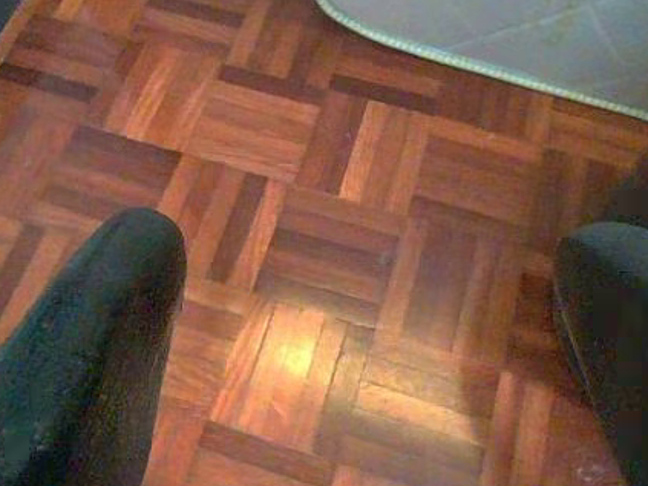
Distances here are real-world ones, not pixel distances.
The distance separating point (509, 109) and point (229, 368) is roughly 38.8 cm.
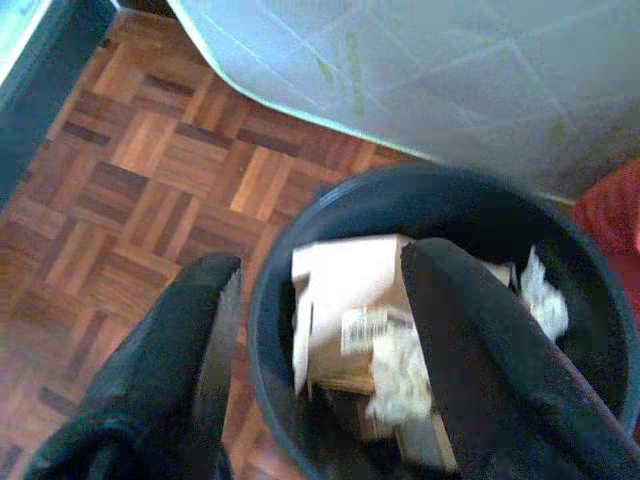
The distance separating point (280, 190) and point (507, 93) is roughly 36.8 cm.
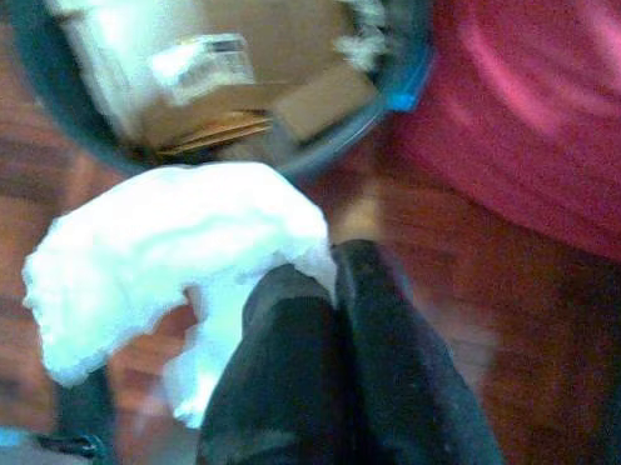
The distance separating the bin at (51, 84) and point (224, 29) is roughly 16.4 cm.
